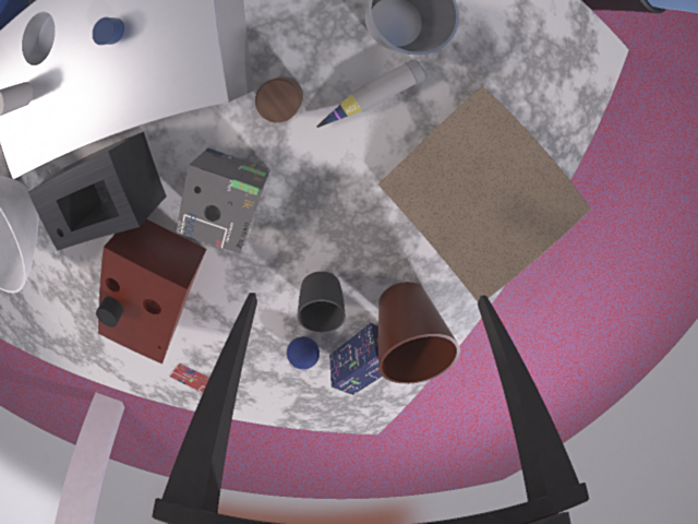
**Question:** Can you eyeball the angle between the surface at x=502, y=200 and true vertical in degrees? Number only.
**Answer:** 53

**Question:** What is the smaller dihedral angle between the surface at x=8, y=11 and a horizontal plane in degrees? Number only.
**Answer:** 80

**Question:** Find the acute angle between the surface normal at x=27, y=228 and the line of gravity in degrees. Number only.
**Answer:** 63

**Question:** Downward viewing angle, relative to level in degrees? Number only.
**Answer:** 54

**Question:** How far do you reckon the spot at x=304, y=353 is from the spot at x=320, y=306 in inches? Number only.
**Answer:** 2

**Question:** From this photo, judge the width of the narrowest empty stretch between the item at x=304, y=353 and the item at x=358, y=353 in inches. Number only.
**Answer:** 1

